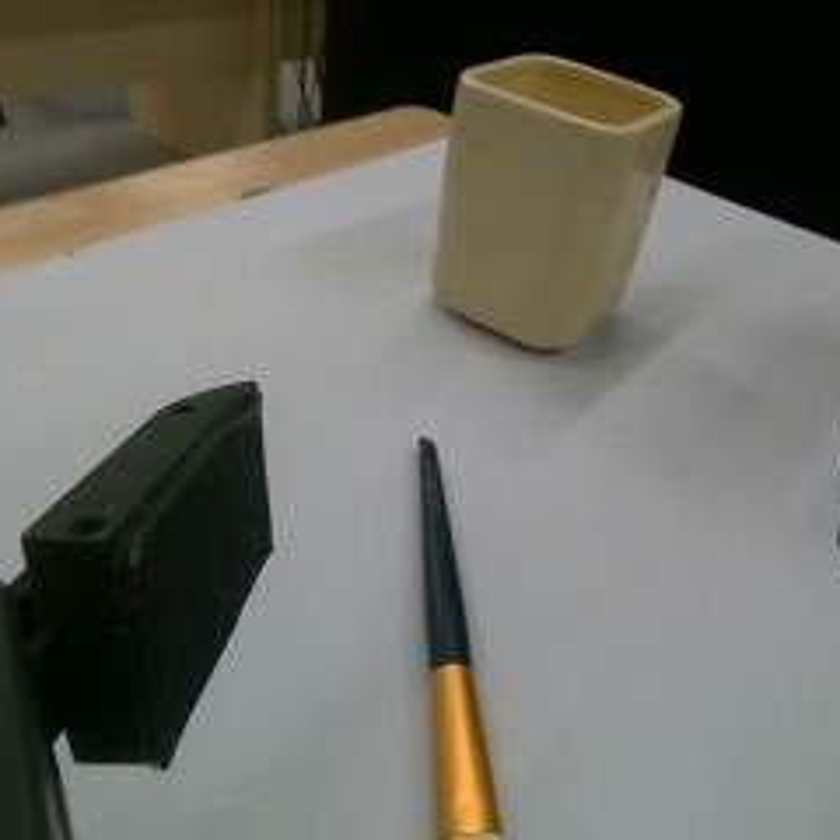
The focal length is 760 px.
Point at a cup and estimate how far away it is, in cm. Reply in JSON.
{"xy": [558, 127], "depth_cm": 29.7}
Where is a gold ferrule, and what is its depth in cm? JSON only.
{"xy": [460, 757], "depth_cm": 19.4}
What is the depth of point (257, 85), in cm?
175.0
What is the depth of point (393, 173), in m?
0.497
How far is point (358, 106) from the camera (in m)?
1.371
